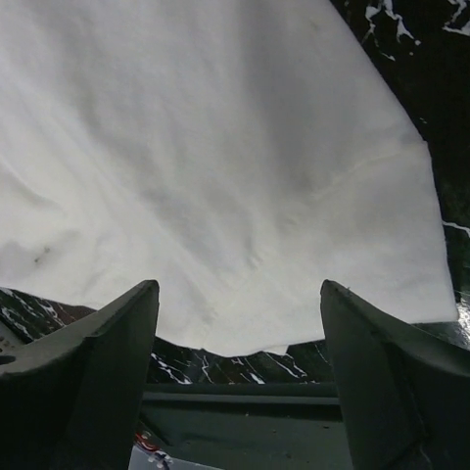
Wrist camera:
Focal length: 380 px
Operator: The cloth at 215,149: how far in front of the fingers, along the direction the hand points (centimeters)? Just the number.
Robot: 4.8
Operator: lateral delta fingertips to the cloth at 215,149
(in centimeters) Just the number. Count right as positive.
Robot: -0.9
